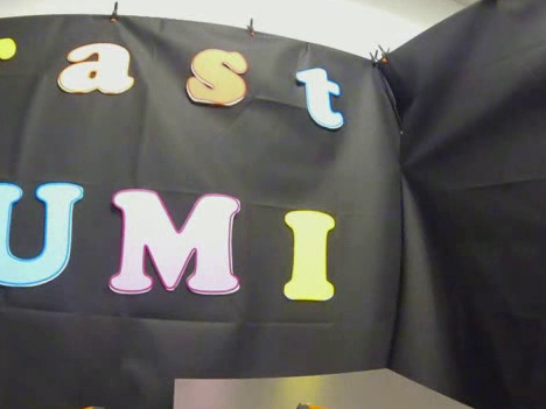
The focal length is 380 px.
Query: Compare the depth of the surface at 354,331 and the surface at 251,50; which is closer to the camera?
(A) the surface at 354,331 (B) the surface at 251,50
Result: A
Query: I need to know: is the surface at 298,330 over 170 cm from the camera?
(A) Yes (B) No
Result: B
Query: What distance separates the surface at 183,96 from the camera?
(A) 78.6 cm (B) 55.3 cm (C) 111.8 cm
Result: C
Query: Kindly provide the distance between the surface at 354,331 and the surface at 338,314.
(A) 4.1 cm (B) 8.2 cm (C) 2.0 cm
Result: B
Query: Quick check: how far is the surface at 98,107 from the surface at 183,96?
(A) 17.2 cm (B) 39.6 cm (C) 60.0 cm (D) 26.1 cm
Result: D
